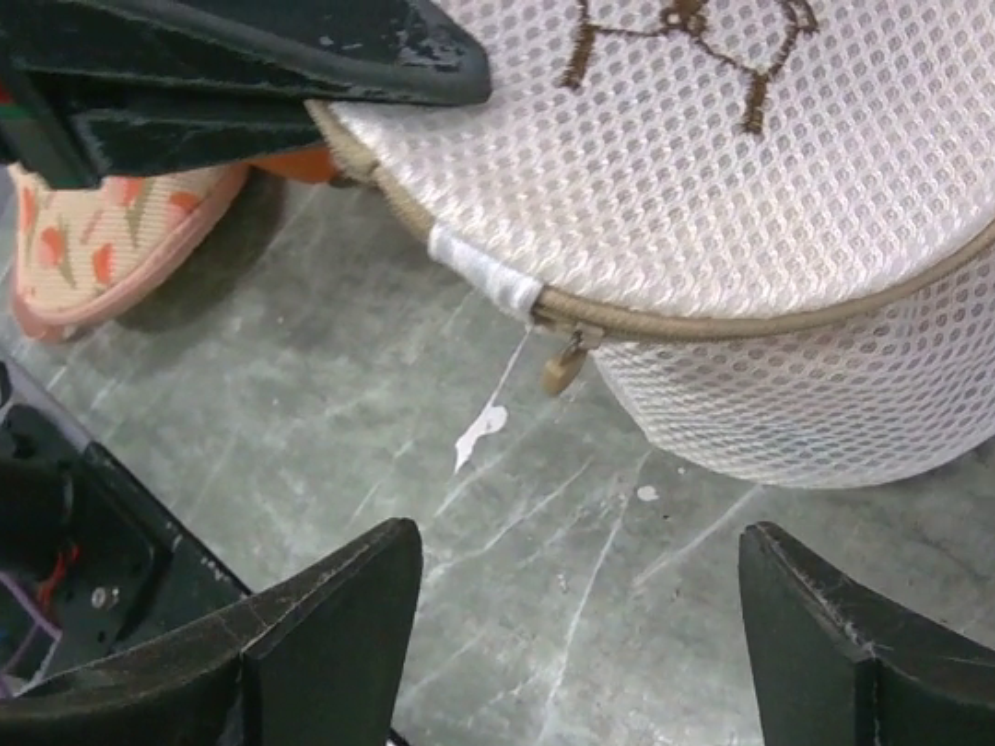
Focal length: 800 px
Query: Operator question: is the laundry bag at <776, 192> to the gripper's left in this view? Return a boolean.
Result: False
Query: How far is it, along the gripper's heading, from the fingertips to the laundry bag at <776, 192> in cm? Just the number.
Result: 6.4
